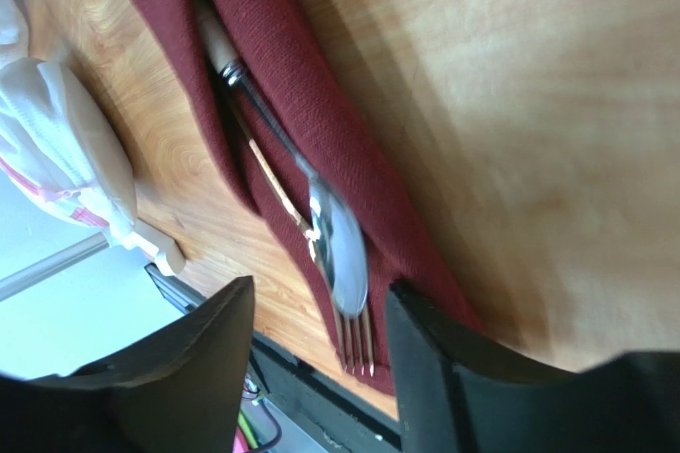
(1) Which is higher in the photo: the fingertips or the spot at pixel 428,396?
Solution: The fingertips
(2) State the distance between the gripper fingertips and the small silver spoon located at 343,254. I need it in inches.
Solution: 0.6 in
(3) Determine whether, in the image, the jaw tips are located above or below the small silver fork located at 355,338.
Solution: Above
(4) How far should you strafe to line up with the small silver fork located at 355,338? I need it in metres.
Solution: Right: 0.015 m
